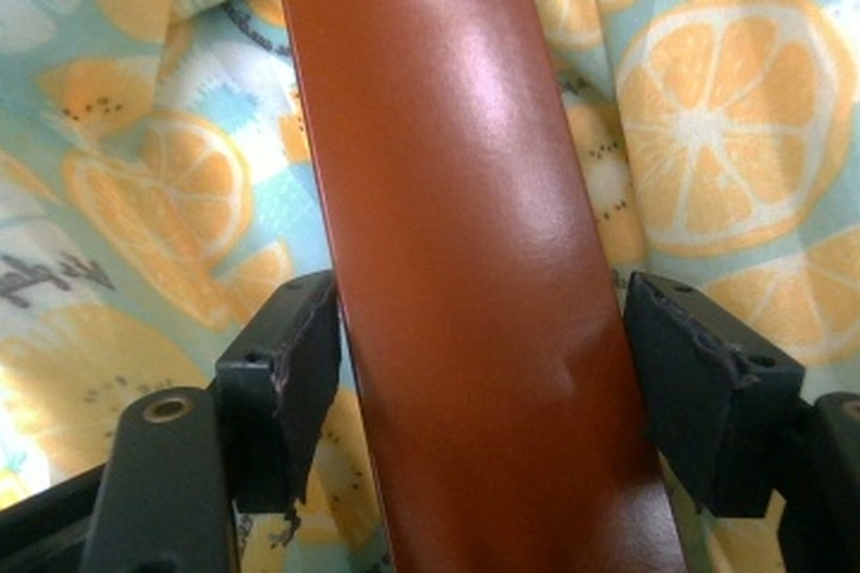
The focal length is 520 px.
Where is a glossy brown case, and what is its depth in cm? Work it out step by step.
Location: (486, 311)
Edge pixels: (345, 317), (606, 259)
Apparent size = √((606 - 345)² + (317 - 259)²) = 267 px
Physical size ≈ 4.7 cm
Depth = focal length × physical size / apparent size = 520 × 4.7 / 267 = 9.2 cm
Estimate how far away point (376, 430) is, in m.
0.089
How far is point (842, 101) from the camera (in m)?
0.082
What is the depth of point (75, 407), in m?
0.070
